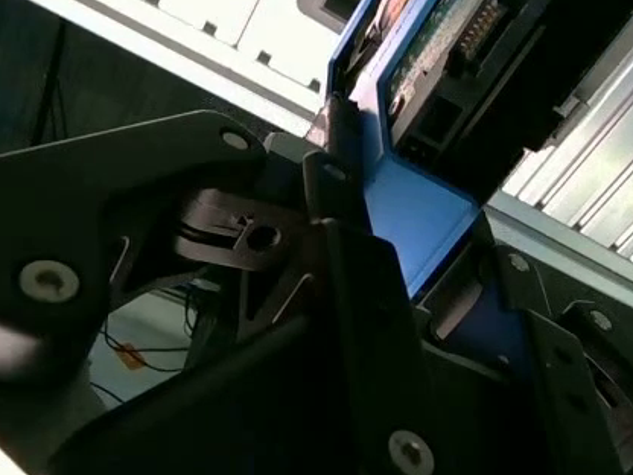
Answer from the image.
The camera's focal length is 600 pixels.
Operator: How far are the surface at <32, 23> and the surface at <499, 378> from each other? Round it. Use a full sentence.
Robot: The straight-line distance between the surface at <32, 23> and the surface at <499, 378> is 53 inches.
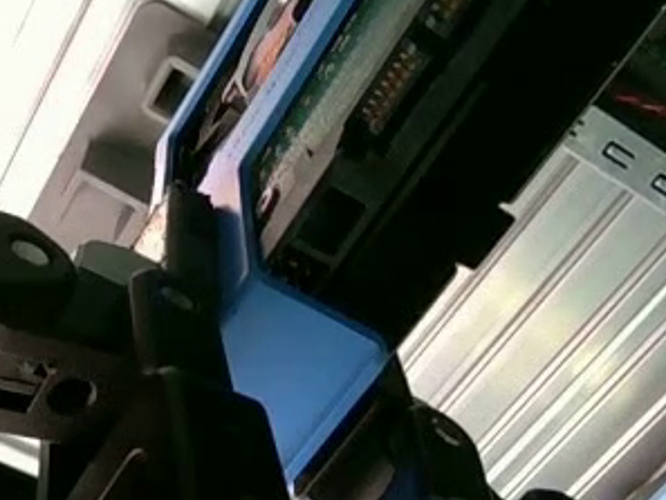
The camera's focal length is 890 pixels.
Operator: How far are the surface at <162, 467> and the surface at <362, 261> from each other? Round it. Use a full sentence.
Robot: The straight-line distance between the surface at <162, 467> and the surface at <362, 261> is 2 inches.
